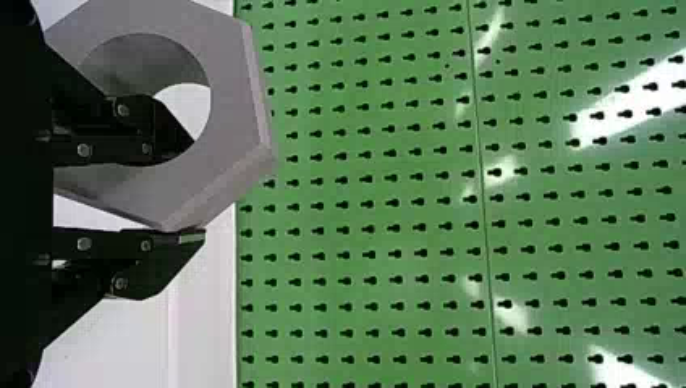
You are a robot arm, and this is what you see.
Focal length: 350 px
Query: Find the distance between pixel [604, 361] and the camera.
a) 33 inches
b) 48 inches
c) 23 inches
Result: c) 23 inches
Query: Give the 3D distance separating pixel [631, 293] and pixel [604, 361].
a) 5 inches
b) 9 inches
c) 17 inches
Result: a) 5 inches
Query: Find the depth of pixel [610, 47].
a) 12 inches
b) 18 inches
c) 26 inches
Result: c) 26 inches
Query: What's the range from the camera to pixel [185, 92]?
a) 38 inches
b) 14 inches
c) 64 inches
d) 23 inches
Result: d) 23 inches
Query: Now find how far pixel [395, 362] is from pixel [185, 92].
a) 24 inches
b) 179 inches
c) 91 inches
d) 46 inches
Result: a) 24 inches
